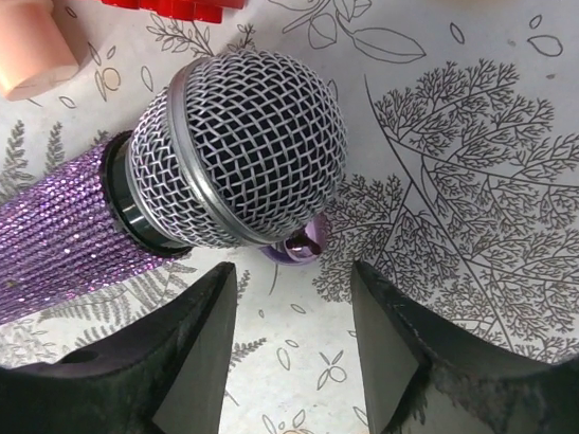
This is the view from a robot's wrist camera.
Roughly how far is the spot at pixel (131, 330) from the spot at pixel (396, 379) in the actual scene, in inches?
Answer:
2.0 inches.
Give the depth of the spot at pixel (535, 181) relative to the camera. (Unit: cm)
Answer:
12.6 centimeters.
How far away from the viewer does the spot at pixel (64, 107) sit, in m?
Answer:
0.165 meters.
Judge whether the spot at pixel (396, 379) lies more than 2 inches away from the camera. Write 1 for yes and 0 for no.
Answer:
1
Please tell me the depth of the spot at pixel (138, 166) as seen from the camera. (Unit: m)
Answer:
0.111 meters.
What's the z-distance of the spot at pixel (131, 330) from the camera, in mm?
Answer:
91 millimeters.
